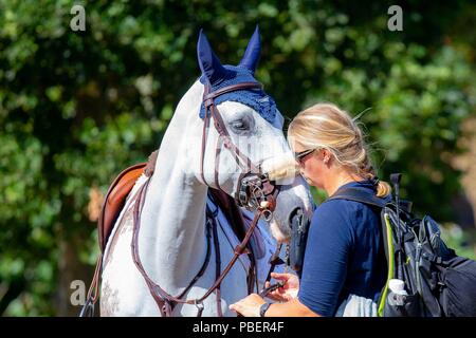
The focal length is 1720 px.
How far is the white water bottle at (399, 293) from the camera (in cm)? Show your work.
Endpoints: (398, 279), (398, 305)
True size ≈ 8.5 cm
Size in pixels = 305 - 279 = 26 px
Depth = focal length * true size / size in pixels = 1720 * 8.5 / 26 = 562.3 cm
